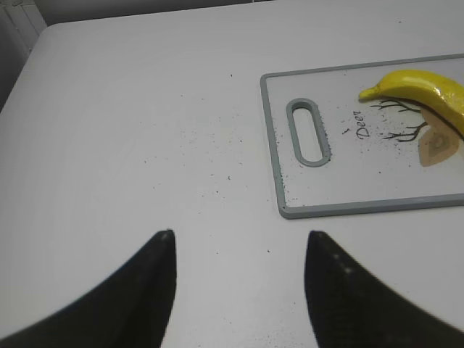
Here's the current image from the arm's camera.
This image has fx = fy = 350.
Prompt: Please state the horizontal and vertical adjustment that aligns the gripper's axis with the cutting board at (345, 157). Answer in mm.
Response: The sideways and vertical offset from the gripper's axis to the cutting board at (345, 157) is 121 mm to the right and 62 mm down.

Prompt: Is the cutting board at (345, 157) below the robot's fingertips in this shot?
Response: No.

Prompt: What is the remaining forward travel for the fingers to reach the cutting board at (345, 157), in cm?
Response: Along the gripper's pointing direction, the cutting board at (345, 157) lies ahead of the fingertips by 27.8 cm.

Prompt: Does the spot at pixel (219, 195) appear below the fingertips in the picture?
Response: No.

